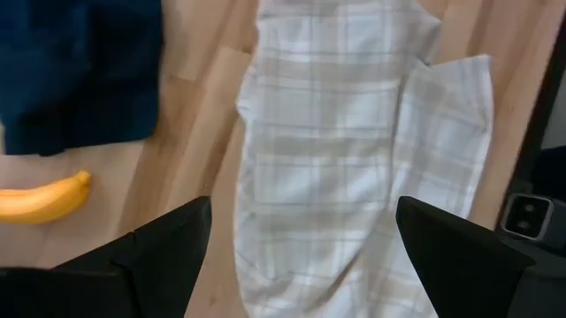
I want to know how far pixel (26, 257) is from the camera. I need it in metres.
About 0.311 metres from the camera.

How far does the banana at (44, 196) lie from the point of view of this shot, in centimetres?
About 28.1 centimetres.

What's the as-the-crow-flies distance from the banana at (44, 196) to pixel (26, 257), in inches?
My estimate is 3.5 inches.

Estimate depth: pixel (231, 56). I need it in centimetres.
The camera is 31.8 centimetres from pixel (231, 56).

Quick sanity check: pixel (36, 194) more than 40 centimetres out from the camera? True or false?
False.

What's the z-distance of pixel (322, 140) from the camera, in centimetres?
I'd say 29.7 centimetres.

